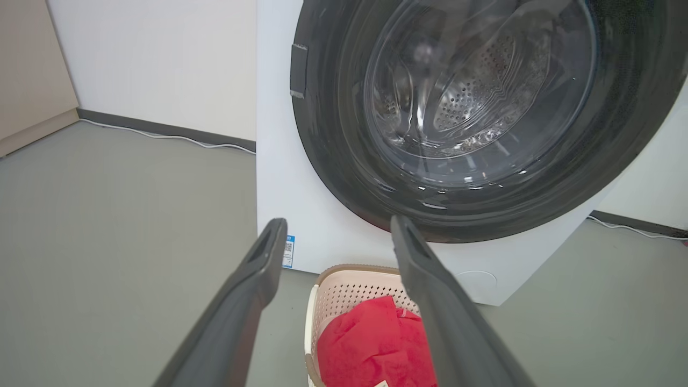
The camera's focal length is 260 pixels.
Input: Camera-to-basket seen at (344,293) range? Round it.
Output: about 58 centimeters
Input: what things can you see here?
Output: a washing machine, a basket, red cloth, a cable, gripper fingers
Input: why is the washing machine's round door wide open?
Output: it isn't open, it looks closed
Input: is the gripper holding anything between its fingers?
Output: no, it's empty
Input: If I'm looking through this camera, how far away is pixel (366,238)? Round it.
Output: about 58 centimeters
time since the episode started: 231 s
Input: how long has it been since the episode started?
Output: it's been 231 seconds since the episode started.
